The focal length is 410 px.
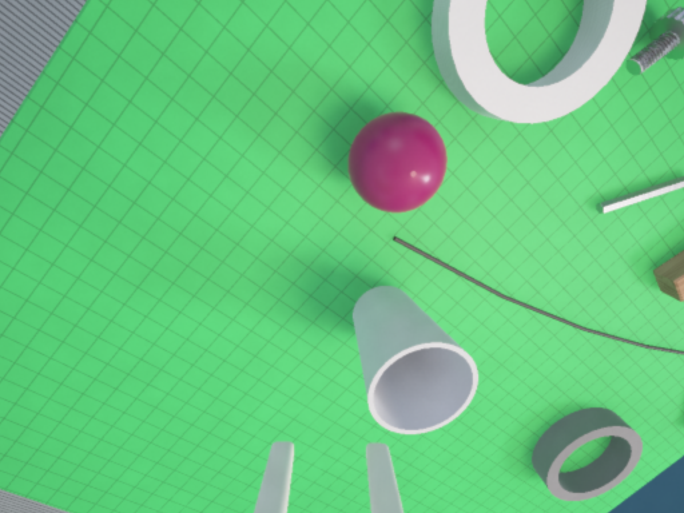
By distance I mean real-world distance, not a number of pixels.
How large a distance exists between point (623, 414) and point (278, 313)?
365mm

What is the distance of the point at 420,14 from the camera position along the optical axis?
236mm

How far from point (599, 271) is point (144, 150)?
34.5 centimetres

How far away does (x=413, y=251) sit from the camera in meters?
0.296

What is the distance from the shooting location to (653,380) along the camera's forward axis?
40.0cm

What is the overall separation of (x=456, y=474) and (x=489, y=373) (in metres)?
0.123

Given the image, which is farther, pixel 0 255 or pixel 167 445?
pixel 167 445

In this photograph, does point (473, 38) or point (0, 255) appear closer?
point (473, 38)

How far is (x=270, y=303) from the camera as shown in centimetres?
29.1

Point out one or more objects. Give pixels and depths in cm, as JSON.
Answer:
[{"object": "cup", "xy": [417, 376], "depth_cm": 27.8}, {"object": "ball", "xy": [397, 162], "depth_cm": 21.1}, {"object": "bolt", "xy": [671, 39], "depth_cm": 25.0}]

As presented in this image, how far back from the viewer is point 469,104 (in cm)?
25.4

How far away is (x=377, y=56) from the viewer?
24.1 cm

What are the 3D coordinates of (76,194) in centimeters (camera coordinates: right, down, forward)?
(-15.7, -3.7, 23.9)

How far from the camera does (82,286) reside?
26.1 cm

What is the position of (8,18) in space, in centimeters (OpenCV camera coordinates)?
(-74.8, -53.4, 90.5)

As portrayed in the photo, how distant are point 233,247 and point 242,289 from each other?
0.031 meters

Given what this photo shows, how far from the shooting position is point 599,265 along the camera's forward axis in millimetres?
332
